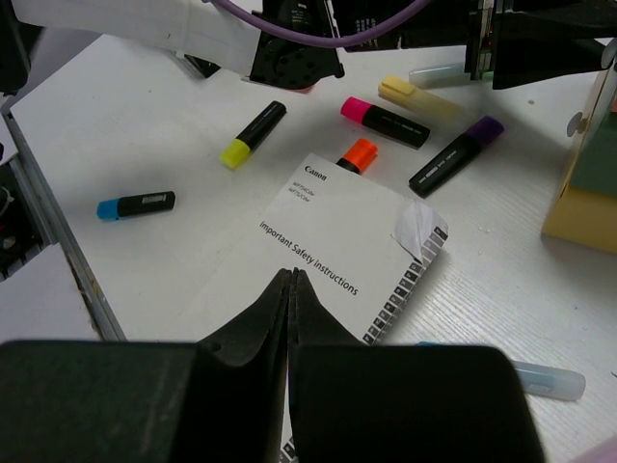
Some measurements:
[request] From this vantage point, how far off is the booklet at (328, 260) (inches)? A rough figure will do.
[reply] 14 inches
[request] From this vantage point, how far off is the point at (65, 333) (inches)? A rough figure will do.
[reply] 17 inches
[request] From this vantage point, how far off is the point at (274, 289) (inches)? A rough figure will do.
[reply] 5 inches
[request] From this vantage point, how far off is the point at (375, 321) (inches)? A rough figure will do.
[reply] 12 inches
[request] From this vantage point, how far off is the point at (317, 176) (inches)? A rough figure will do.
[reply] 16 inches
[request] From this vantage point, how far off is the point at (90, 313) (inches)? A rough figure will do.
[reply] 17 inches
